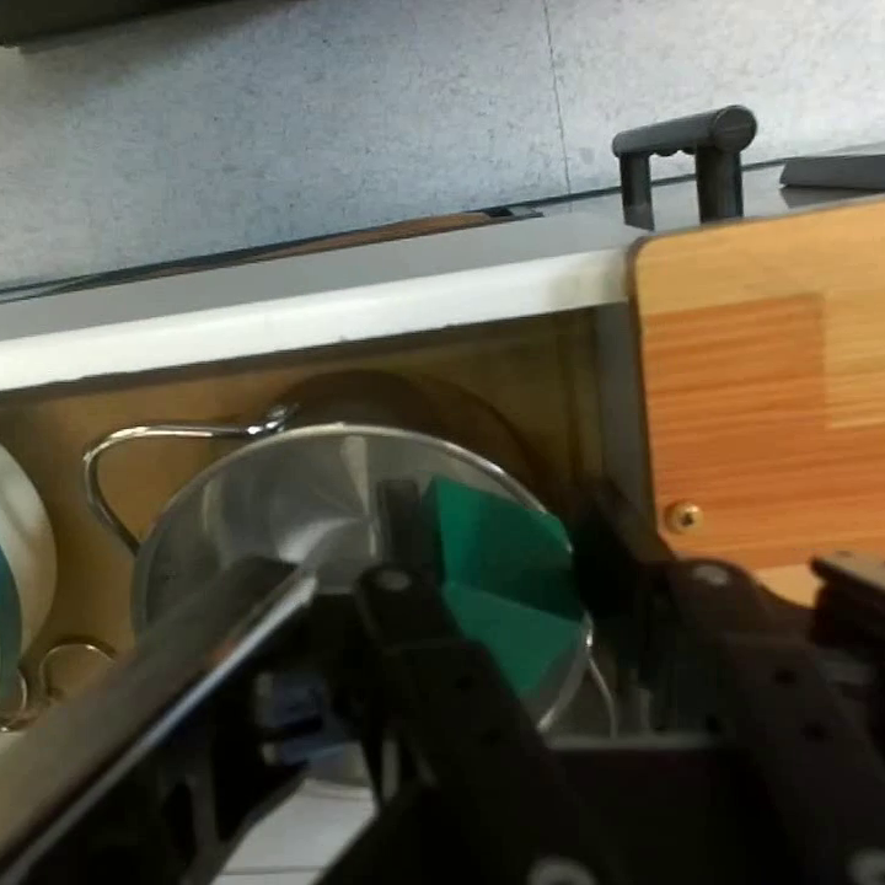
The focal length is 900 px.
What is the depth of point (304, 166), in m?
0.751
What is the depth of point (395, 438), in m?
0.233
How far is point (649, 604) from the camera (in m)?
0.129
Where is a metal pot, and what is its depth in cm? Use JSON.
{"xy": [359, 428], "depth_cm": 23.4}
